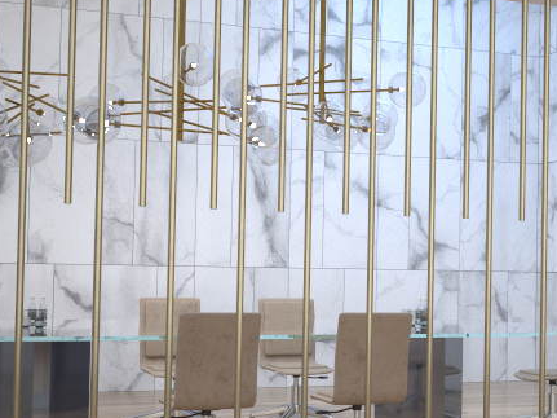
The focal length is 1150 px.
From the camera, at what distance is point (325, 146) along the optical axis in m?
12.3

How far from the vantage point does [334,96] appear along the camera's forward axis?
12.3m

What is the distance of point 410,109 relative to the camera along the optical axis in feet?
13.7

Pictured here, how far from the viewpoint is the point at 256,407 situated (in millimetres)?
10370

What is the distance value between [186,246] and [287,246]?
1.07m

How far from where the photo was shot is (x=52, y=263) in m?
11.4

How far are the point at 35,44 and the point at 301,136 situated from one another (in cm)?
282

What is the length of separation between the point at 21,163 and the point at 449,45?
31.4 feet

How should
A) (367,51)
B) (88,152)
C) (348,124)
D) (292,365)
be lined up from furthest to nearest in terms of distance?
1. (367,51)
2. (88,152)
3. (292,365)
4. (348,124)

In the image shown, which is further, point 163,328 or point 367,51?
point 367,51

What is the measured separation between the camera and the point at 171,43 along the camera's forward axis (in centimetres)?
1185

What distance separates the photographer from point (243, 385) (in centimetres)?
693

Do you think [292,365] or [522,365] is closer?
[292,365]

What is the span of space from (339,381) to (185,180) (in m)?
5.08

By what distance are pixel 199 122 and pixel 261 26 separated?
1224 millimetres

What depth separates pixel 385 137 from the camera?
7927 mm

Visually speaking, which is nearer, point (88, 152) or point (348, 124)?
point (348, 124)

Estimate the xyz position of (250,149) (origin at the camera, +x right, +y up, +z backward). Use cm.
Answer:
(-19, 41, -804)

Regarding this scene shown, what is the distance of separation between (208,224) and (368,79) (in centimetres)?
238

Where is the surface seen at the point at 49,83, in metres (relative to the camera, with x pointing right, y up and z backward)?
(-2.20, 1.22, -11.49)

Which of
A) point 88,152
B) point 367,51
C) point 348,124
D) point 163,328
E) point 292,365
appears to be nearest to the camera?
point 348,124

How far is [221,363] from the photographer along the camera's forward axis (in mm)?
6876

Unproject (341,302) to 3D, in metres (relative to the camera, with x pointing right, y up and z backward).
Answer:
(0.68, -1.00, -12.28)
